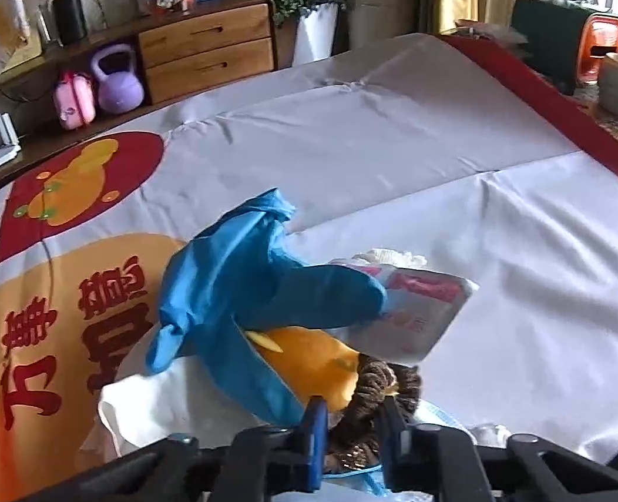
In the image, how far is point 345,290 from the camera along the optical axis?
0.19 m

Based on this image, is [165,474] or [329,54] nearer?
[165,474]

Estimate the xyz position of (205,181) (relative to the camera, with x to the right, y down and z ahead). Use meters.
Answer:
(-0.098, -0.067, 0.410)

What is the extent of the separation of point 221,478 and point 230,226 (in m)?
0.19

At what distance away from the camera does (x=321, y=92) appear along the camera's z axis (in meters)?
0.56

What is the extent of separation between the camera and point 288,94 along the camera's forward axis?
1.864 feet

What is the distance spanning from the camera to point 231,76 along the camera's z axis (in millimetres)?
1621

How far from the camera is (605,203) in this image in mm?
342

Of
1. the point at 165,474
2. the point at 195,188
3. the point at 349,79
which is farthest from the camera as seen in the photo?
the point at 349,79

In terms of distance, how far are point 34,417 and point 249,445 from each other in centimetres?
22.1

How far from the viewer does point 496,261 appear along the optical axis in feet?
0.96

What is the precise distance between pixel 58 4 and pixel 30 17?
124 millimetres

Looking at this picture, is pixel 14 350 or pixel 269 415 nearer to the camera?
pixel 269 415

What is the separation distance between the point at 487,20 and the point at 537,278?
5.636ft

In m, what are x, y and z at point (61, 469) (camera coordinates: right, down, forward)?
(-0.143, 0.116, 0.196)

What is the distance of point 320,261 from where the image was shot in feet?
0.98

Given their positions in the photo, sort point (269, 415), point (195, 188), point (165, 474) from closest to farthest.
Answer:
point (165, 474), point (269, 415), point (195, 188)

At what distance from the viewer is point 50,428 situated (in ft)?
0.71

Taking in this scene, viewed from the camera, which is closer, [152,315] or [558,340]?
[558,340]

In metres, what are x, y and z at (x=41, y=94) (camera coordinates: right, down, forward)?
(-1.148, -0.693, 1.544)

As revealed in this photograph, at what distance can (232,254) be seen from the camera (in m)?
0.24

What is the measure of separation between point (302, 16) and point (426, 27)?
1.672 ft

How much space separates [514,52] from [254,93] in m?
0.39
